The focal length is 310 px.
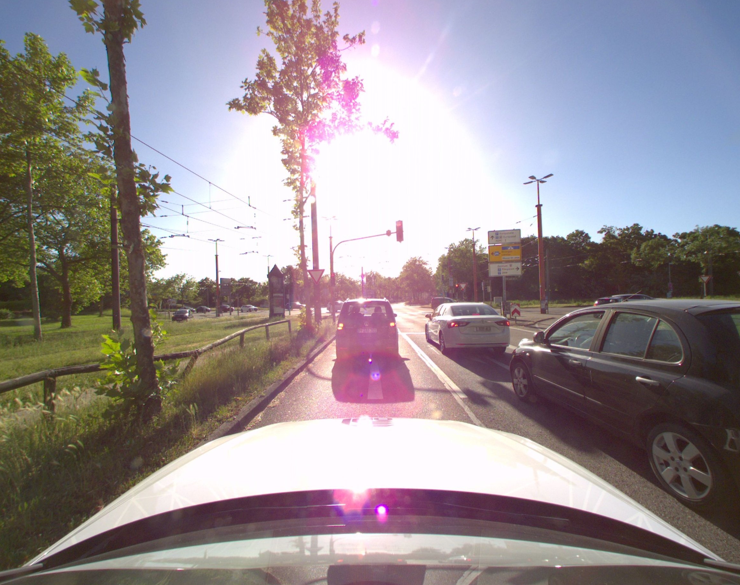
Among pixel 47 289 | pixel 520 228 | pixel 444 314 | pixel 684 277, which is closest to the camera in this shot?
pixel 444 314

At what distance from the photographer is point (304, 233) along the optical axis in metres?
12.5

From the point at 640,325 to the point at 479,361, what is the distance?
463 cm

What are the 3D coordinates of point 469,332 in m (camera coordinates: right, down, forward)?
(2.62, 1.05, 8.30)

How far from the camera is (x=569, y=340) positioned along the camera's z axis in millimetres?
4058

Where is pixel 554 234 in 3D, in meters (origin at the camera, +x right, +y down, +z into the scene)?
(38.09, -11.70, 65.68)

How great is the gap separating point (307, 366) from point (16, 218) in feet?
89.0

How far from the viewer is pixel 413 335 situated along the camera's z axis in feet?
45.6

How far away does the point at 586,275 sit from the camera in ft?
196

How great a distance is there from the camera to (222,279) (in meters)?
53.6

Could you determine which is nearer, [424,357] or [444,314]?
[424,357]

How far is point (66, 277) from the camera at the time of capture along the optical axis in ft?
86.4

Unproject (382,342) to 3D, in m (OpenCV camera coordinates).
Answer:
(0.30, 1.27, 8.00)

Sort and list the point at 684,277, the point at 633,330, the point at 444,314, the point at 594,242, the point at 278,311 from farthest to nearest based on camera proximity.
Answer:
the point at 594,242, the point at 684,277, the point at 278,311, the point at 444,314, the point at 633,330

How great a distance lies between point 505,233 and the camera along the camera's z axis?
22391mm

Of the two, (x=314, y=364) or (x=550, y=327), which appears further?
(x=314, y=364)

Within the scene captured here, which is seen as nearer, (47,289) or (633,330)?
(633,330)

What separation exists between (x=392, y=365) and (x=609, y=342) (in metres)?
4.72

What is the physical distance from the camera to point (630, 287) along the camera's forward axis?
197ft

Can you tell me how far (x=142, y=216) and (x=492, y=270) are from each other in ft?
72.3

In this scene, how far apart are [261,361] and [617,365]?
631cm

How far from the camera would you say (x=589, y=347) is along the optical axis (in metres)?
3.48

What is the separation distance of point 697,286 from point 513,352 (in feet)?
240
